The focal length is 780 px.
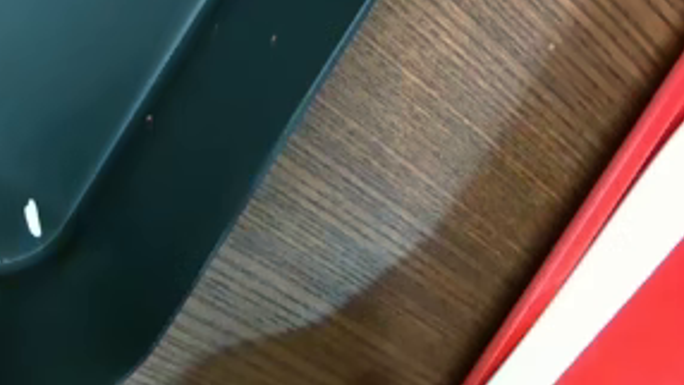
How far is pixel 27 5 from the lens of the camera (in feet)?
0.41

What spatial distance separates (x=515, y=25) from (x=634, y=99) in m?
0.04

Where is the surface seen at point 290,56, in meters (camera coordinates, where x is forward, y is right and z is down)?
(0.112, -0.008, -0.019)

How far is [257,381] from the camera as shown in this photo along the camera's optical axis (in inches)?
6.39

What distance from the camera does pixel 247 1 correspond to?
0.13m

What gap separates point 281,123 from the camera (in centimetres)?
10.6

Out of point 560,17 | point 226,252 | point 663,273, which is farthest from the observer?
point 663,273

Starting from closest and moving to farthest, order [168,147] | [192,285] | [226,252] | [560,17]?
[192,285]
[168,147]
[226,252]
[560,17]

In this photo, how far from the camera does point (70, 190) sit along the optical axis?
135mm

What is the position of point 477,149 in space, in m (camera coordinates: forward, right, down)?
(0.172, 0.028, -0.009)

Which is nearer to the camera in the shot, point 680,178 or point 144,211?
point 144,211

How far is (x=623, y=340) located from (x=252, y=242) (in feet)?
0.33

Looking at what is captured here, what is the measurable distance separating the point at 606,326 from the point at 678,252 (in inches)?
1.02

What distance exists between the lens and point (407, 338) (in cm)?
17.6

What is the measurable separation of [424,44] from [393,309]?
0.06m

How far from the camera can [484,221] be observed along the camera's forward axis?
177 mm

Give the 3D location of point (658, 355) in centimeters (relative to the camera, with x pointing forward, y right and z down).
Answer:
(20.6, 8.0, 4.2)

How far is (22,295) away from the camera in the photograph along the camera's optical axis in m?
0.13

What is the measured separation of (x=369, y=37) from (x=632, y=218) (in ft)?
0.24

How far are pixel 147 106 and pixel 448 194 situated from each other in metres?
0.07

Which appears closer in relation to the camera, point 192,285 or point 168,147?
point 192,285

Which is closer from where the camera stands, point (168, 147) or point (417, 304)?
point (168, 147)

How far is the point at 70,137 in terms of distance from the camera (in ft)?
0.44
